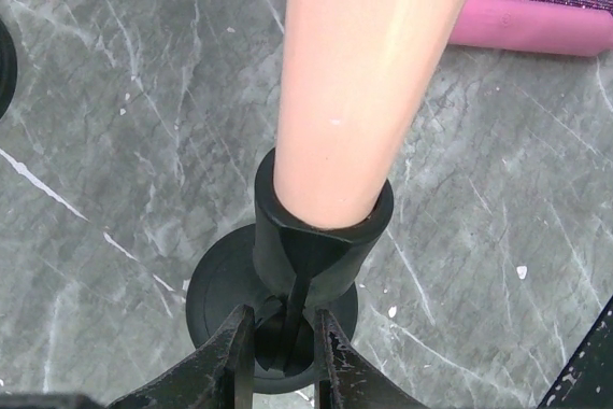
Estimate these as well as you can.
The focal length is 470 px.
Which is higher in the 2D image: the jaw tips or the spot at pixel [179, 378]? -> the jaw tips
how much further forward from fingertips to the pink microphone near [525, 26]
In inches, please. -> 10
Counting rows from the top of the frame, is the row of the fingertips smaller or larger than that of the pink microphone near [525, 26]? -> larger
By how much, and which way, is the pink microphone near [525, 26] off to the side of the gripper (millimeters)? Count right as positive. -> 158
